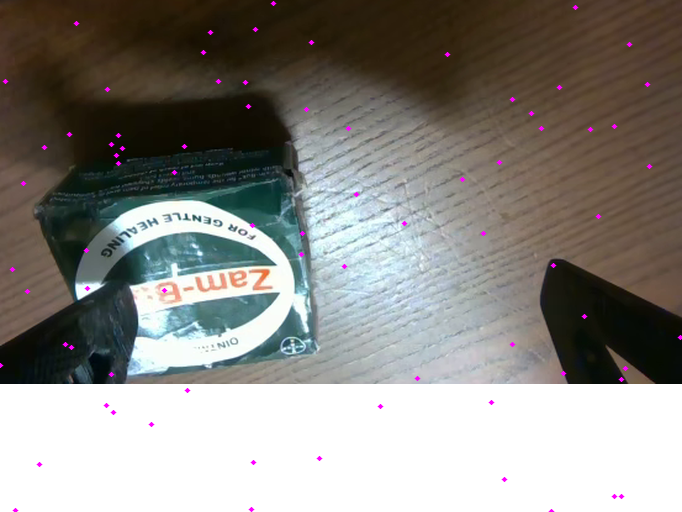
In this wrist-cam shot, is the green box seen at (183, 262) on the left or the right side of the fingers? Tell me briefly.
It's left for the green box seen at (183, 262).
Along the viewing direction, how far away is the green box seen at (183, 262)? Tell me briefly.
It's about 10.3 cm away.
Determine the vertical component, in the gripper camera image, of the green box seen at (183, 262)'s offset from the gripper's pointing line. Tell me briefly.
I'd say 0.4 cm up.
